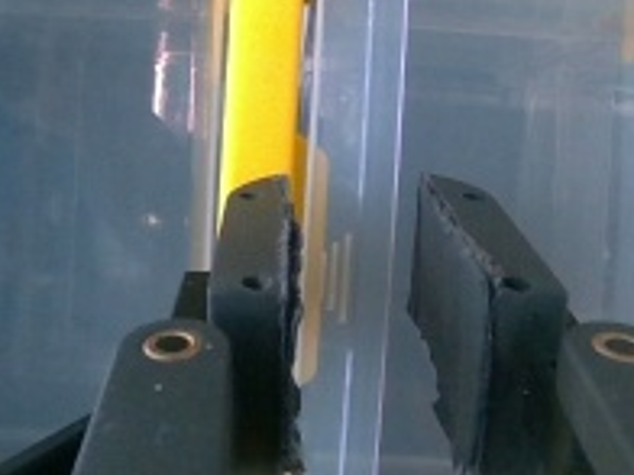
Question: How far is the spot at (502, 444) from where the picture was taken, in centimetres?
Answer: 8.3 centimetres from the camera.

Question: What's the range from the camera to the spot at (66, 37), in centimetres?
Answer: It's 9.6 centimetres away.

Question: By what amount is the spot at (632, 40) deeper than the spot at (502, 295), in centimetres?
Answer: Estimated 4.5 centimetres.

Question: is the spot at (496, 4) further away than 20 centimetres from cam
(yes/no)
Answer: No.

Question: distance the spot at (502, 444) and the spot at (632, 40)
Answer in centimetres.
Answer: ~7.8 centimetres

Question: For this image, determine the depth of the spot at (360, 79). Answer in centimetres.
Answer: Somewhere near 10.9 centimetres.

